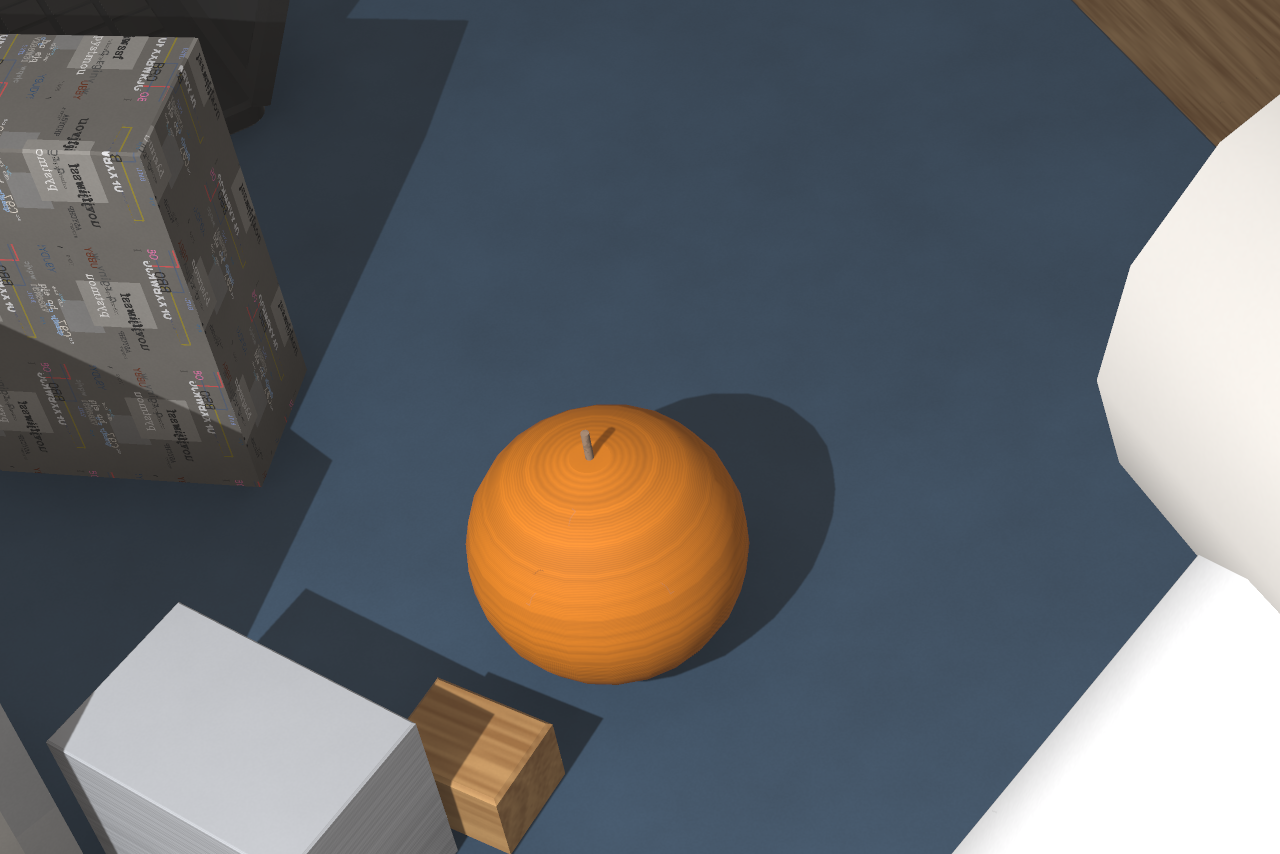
The block at (487, 762) vs the spot at pixel (161, 484): is the first one nearer the camera?
A) No
B) Yes
-> B) Yes
Distance of the spot at pixel (191, 787) from the lens?
A) 37 cm
B) 61 cm
C) 22 cm
D) 14 cm
-> B) 61 cm
Camera distance of the spot at pixel (616, 665)?
A) 123 cm
B) 66 cm
-> B) 66 cm
Guess how far the spot at pixel (498, 575) is from the lens.
A) 32 cm
B) 15 cm
C) 135 cm
D) 65 cm
-> D) 65 cm
depth from camera for the spot at pixel (123, 646)
A) 17 cm
B) 35 cm
C) 8 cm
D) 73 cm
-> D) 73 cm
what's the real distance the spot at pixel (123, 646) to the block at (487, 762)
A) 4 cm
B) 10 cm
C) 6 cm
D) 15 cm
-> D) 15 cm
